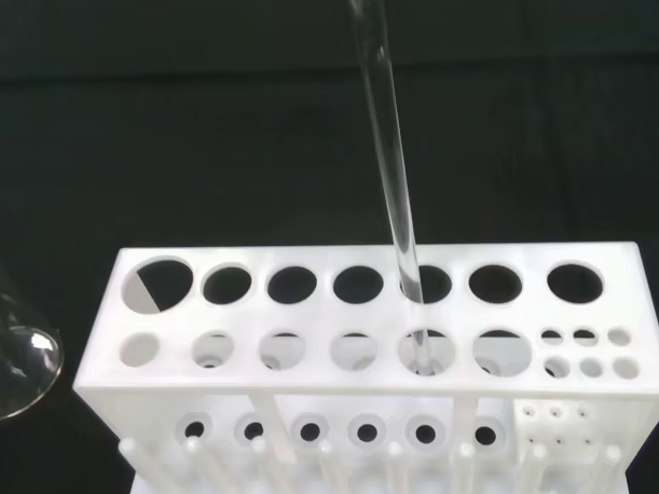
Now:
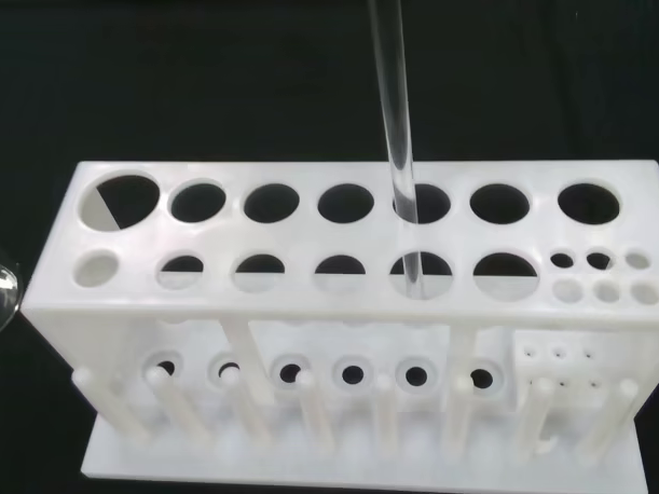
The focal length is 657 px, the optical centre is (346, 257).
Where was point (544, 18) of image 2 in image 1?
[537, 87]
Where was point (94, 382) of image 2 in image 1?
[136, 449]
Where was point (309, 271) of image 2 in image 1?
[326, 348]
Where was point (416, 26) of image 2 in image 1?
[419, 96]
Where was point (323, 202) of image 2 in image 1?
[337, 282]
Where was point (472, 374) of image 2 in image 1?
[477, 433]
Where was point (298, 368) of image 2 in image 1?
[317, 427]
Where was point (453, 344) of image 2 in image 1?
[457, 413]
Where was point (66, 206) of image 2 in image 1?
[110, 290]
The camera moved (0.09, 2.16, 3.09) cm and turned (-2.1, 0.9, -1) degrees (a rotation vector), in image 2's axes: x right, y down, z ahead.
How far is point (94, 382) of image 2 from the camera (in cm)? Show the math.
Match in image 1: (136, 449)
Lens distortion: small
With the camera's turn undone = (136, 449) rotated by (2.1, -0.9, 1) degrees = (124, 420)
Shift in y = 420 - 382 = 38 px
Pixels from centre = 420 - 257 = 163 px
Depth = (focal length * move down - pixels from centre * move ahead) / shift = (657 * 2.16 - 163 * 3.09) / 38 = (1419.12 - 503.67) / 38 = 915.45 / 38 = 24.1 cm
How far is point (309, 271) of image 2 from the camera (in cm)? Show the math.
Match in image 1: (326, 348)
Lens distortion: small
With the camera's turn undone = (326, 348) rotated by (2.1, -0.9, 1) degrees = (314, 323)
Shift in y = 323 - 271 = 52 px
Pixels from centre = 323 - 257 = 66 px
Depth = (focal length * move down - pixels from centre * move ahead) / shift = (657 * 2.16 - 66 * 3.09) / 52 = (1419.12 - 203.94) / 52 = 1215.18 / 52 = 23.4 cm
